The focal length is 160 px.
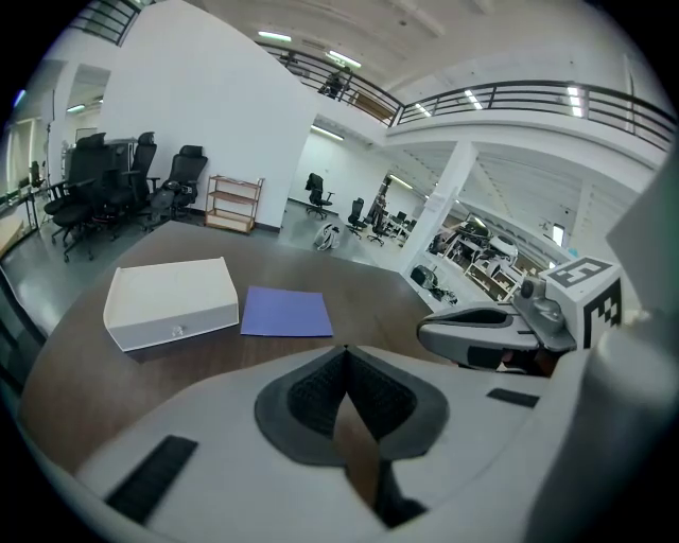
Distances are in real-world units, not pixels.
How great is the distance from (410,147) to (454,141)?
1.45 meters

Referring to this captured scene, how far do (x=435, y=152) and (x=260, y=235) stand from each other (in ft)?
13.99

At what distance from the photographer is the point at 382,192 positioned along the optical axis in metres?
5.61

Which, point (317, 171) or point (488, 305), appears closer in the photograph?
point (488, 305)

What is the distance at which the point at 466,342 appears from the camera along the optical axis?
107mm

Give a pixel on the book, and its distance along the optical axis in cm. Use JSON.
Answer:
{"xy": [288, 311], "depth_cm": 39.2}

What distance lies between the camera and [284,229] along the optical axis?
2.90 m

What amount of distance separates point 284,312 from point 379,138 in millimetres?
4752

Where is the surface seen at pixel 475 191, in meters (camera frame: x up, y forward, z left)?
(2.062, 3.287, -3.571)

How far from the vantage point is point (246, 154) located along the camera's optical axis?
5.930 feet

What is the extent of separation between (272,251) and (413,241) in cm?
224.3

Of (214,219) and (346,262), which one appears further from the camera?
(214,219)

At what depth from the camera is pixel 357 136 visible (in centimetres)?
419.3

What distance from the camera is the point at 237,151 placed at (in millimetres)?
1733

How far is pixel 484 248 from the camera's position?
1.38m

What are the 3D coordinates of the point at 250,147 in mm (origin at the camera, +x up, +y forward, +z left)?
(1721, 1780, 1291)

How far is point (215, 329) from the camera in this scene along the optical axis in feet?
0.86
